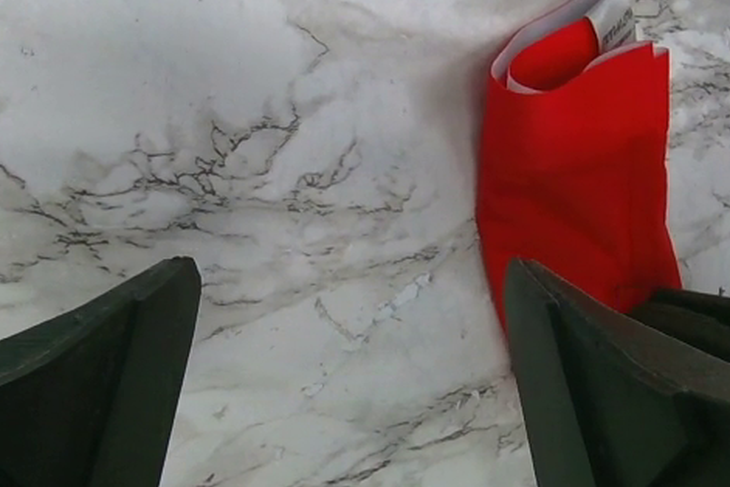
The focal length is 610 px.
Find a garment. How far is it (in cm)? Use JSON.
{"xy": [574, 174], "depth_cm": 24.0}
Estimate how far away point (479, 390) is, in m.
0.286
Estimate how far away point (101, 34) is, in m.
0.185
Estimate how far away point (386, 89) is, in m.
0.228
